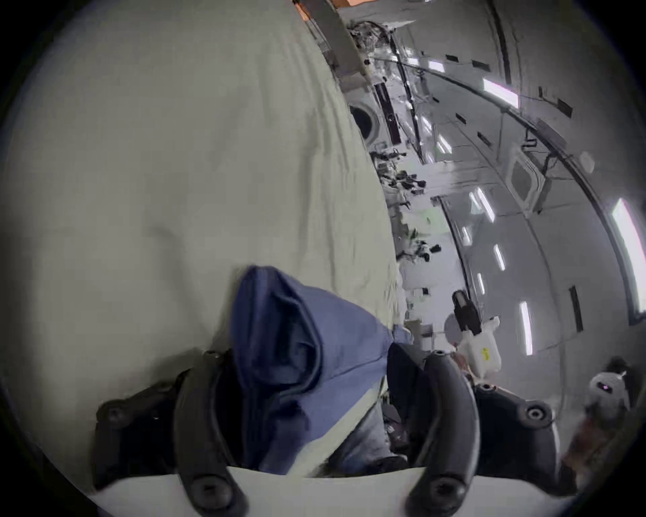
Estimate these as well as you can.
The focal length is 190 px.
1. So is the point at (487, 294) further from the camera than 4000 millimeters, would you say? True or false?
True
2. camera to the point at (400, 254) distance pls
About 442.7 centimeters
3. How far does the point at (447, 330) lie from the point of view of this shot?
About 318.0 centimeters
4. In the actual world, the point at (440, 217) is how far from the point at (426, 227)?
About 62.2 centimeters
